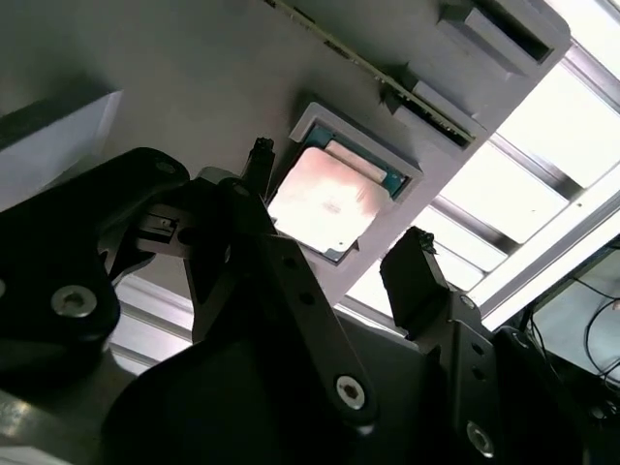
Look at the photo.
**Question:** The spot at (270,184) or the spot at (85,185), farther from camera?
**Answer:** the spot at (270,184)

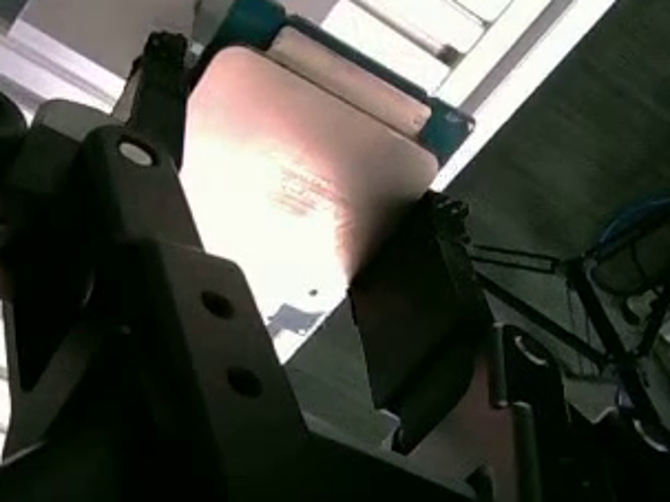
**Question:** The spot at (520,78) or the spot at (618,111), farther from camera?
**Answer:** the spot at (618,111)

